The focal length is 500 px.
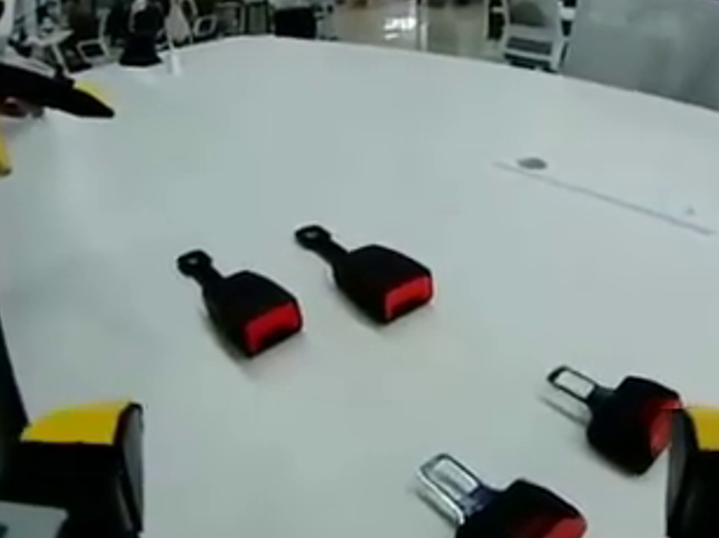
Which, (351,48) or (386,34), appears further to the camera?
(386,34)

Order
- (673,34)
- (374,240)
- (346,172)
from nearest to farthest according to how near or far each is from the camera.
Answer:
(374,240) < (346,172) < (673,34)

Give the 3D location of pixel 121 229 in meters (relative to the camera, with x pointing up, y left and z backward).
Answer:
(0.035, 0.255, -0.487)

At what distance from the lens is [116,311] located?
1.221 feet

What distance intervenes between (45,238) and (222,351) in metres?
0.296

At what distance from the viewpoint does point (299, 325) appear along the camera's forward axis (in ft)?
1.132

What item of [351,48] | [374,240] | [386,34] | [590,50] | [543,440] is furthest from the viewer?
[386,34]

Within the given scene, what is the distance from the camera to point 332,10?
5690 millimetres

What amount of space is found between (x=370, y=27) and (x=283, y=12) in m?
1.081

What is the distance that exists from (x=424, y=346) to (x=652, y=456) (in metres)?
0.169

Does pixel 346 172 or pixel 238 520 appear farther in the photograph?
pixel 346 172

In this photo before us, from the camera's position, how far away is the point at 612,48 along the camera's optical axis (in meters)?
0.995

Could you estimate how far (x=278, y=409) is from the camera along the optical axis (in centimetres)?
29.4

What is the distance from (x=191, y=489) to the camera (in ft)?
0.797

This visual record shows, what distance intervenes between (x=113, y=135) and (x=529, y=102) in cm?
76.5

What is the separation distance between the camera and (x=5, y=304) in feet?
1.217

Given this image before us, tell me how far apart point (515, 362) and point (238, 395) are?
0.181m

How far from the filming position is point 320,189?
55.7cm

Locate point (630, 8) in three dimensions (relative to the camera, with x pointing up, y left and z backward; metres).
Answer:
(0.609, -0.654, -0.941)

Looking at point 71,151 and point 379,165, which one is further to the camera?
point 71,151

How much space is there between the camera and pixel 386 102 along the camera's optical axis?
2.822 ft

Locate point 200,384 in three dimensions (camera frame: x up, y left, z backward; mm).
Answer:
(-78, 104, -310)

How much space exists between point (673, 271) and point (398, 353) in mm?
269
